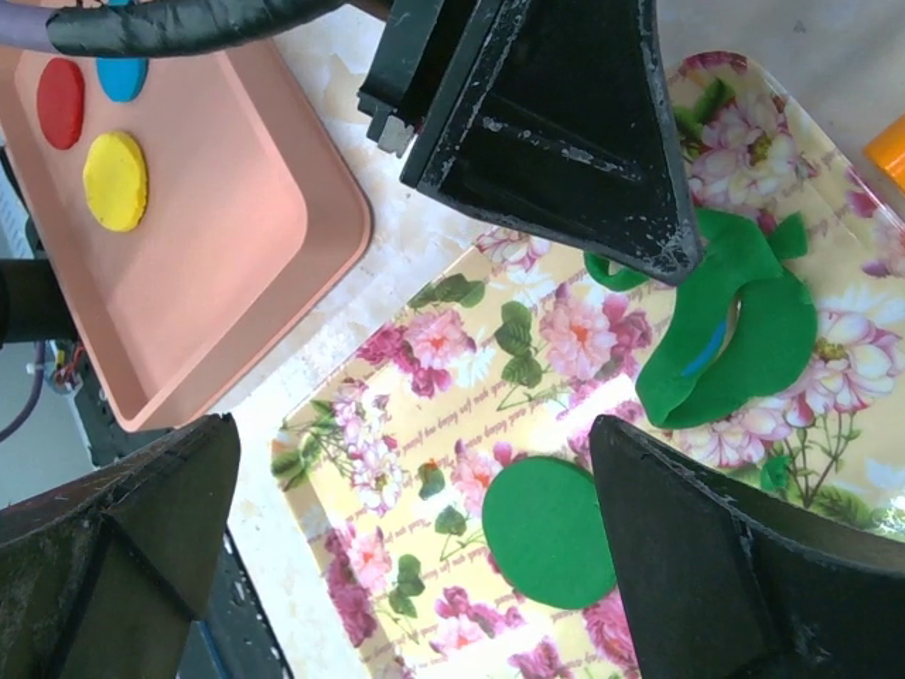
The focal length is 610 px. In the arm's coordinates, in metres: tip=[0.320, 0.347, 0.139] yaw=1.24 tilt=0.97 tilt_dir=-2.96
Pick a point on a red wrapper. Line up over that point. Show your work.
Red wrapper: at (61, 102)
Spot straight below the gripper: (581, 380)
Offset right in the image ≈ -0.382 m
Offset up in the image ≈ 0.171 m
Image right, in the arm's axes = (cos(yaw), sin(yaw)) = (cos(1.24), sin(1.24)) = (0.325, 0.946)
Image up, in the arm's axes = (-sin(yaw), cos(yaw)) = (-0.946, 0.325)
Move = offset right × image right + offset up × image up = -0.382 × (0.325, 0.946) + 0.171 × (-0.946, 0.325) = (-0.286, -0.306) m
Target = tip + move = (0.320, 0.347) + (-0.286, -0.306) = (0.034, 0.041) m
Distance to move = √((-0.286)² + (-0.306)²) = 0.419 m
Lined up already (within 0.02 m)? 0.419 ≥ 0.02, so no
